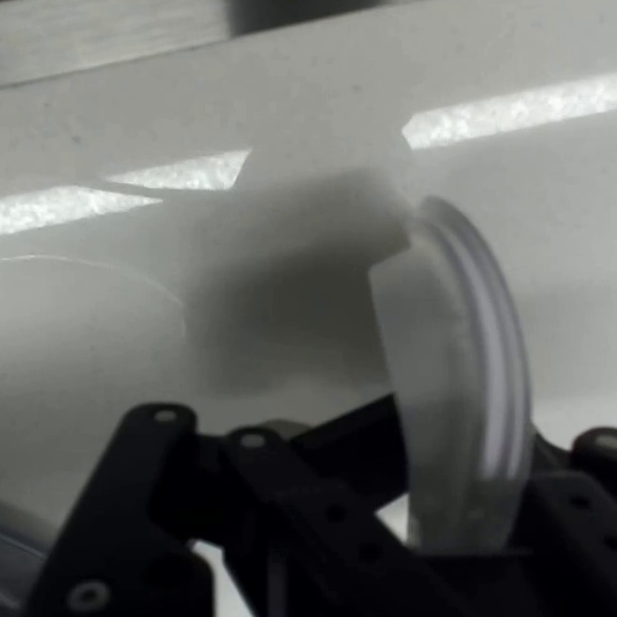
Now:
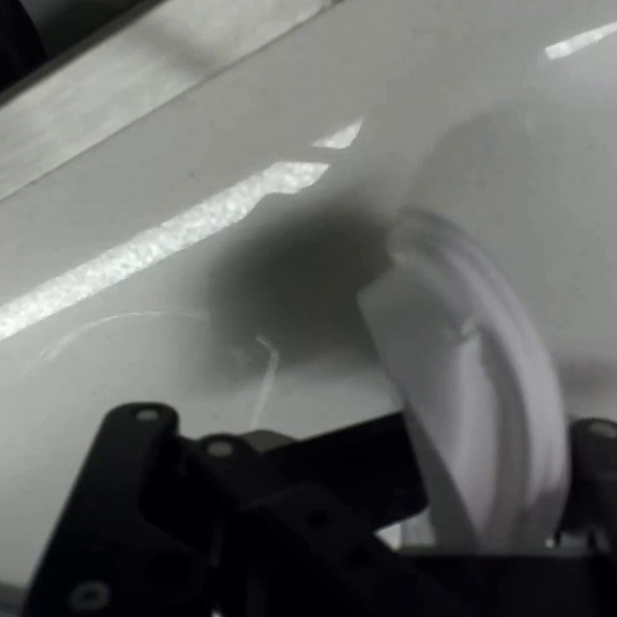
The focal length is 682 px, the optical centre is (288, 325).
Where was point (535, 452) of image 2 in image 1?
moved
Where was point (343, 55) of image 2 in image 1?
[533, 20]
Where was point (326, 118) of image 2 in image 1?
[498, 72]
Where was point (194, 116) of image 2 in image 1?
[380, 33]
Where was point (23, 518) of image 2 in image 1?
[18, 415]
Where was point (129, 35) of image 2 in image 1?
out of view
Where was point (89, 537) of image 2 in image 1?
on the gripper
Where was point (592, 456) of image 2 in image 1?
on the gripper
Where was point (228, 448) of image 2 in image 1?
on the gripper
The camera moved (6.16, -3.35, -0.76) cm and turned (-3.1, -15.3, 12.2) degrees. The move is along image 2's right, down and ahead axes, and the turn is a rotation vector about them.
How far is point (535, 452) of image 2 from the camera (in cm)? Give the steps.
Match in image 1: it moved, so can't triangulate
Depth by eye ≈ 12.5 cm
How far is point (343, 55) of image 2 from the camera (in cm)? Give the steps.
Match in image 1: (533, 20)
Lens distortion: small
With the camera's turn undone = (533, 20) rotated by (3.1, 15.3, -12.2) degrees = (685, -145)
Parallax in x = 685 - 343 = 342 px
Pixels from centre = 685 - 288 = 397 px
Depth = (focal length * move right - pixels from centre * move ahead) / parallax = (682 * 6.16 - 397 * (-0.76)) / 342 = (4201.12 - (-301.72)) / 342 = 4502.84 / 342 = 13.2 cm
